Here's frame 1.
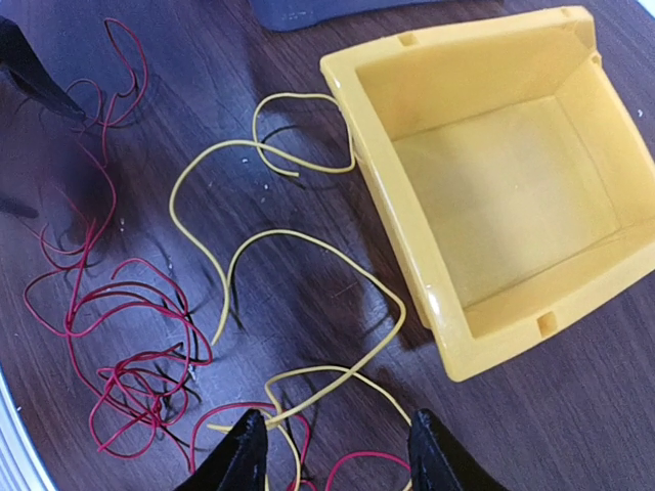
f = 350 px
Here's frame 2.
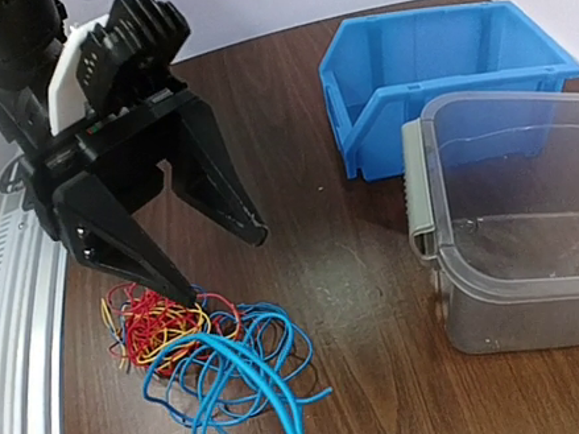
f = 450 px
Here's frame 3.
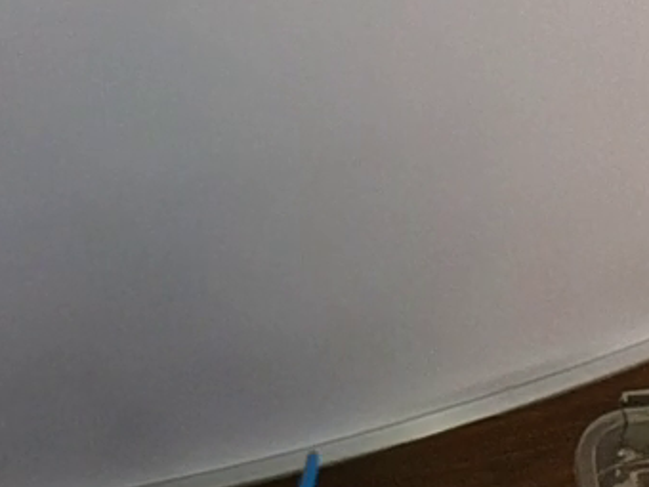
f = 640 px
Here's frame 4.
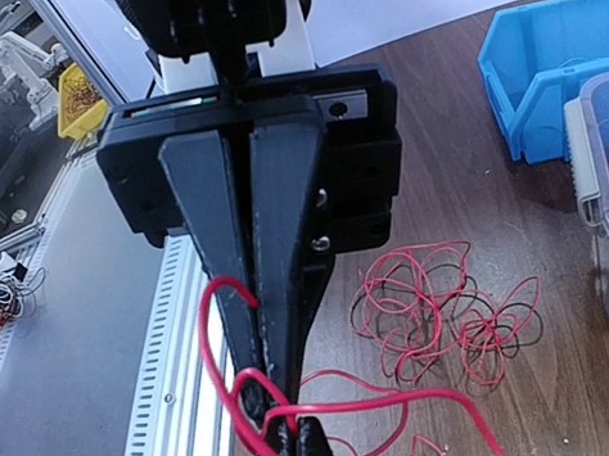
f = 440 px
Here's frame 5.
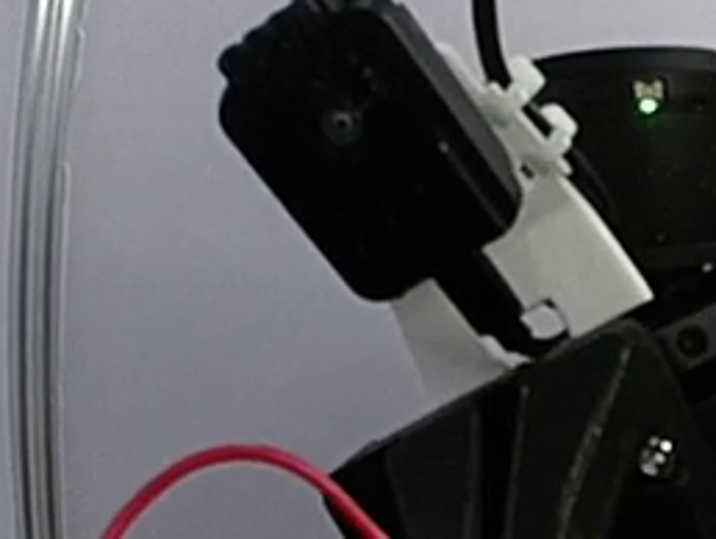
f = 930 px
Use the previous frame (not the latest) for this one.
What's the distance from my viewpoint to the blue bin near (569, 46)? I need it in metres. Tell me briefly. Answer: 0.424 m from the camera.
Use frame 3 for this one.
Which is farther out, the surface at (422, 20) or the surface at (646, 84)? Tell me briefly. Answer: The surface at (646, 84) is further away.
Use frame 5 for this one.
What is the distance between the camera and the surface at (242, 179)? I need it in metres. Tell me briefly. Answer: I'd say 0.677 m.
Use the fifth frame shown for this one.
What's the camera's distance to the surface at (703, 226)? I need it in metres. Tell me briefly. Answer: It's 0.228 m away.
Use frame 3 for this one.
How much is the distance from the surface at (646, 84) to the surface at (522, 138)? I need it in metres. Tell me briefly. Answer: ~0.107 m
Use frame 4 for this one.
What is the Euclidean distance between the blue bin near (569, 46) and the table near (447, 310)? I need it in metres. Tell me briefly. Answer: Around 0.349 m.
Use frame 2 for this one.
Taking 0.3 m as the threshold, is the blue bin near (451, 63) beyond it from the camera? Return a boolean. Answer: True
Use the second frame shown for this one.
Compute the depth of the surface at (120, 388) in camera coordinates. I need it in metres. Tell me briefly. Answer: Close to 0.348 m.
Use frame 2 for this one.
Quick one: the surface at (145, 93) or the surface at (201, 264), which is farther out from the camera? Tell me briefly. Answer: Farther: the surface at (201, 264)
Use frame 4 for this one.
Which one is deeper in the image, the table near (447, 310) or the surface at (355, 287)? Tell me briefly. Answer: The surface at (355, 287) is the farther one.
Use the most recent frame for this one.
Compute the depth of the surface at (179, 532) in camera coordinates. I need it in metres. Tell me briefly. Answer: 0.713 m or so.
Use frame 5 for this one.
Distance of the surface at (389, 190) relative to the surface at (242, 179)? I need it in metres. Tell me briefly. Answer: approx 0.530 m
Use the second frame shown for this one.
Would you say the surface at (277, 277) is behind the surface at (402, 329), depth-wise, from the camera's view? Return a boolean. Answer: True
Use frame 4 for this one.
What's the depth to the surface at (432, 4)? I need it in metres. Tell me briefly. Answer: The surface at (432, 4) sits about 0.678 m away.
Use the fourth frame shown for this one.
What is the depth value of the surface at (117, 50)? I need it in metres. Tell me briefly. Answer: 0.739 m, roughly.
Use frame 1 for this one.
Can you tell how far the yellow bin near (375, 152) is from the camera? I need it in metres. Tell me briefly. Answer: Looks like 0.106 m.
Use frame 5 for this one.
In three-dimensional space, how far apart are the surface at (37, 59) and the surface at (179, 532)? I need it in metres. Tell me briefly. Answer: Estimated: 0.395 m.
